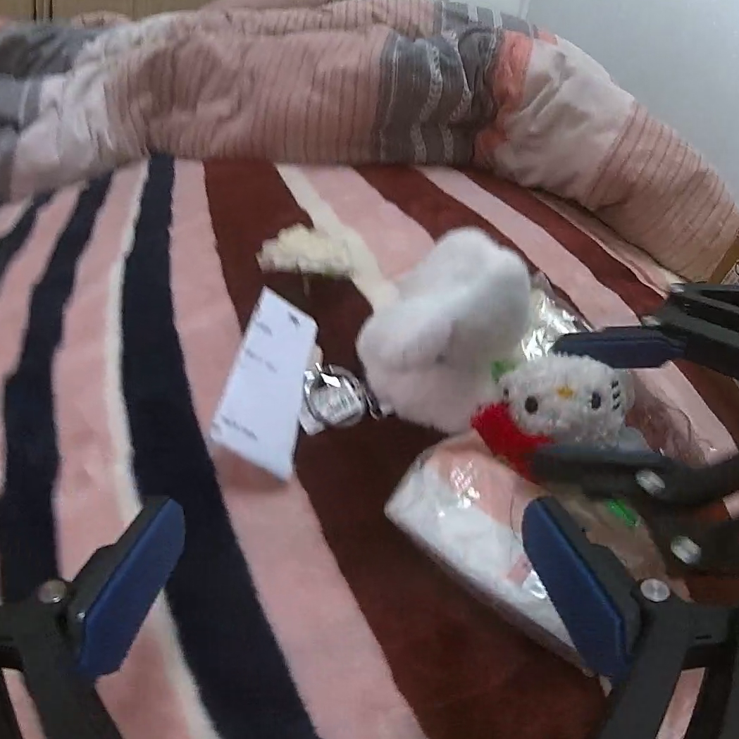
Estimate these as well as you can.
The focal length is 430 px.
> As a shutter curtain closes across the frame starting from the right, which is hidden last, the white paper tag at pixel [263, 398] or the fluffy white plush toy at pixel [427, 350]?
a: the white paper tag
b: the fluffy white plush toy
a
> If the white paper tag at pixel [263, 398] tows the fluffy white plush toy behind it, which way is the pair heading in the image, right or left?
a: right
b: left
b
